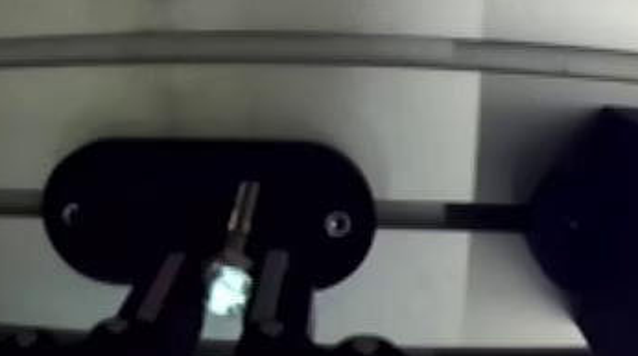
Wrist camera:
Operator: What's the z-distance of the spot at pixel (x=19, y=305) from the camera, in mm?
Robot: About 231mm
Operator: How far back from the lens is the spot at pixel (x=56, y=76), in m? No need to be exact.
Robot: About 0.21m
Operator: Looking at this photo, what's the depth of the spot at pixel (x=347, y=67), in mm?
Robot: About 207mm
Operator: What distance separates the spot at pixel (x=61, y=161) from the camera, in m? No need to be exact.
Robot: About 0.22m
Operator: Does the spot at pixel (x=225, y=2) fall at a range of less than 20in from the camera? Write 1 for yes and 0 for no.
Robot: 1
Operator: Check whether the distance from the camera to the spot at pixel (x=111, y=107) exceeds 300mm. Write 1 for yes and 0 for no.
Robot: 0
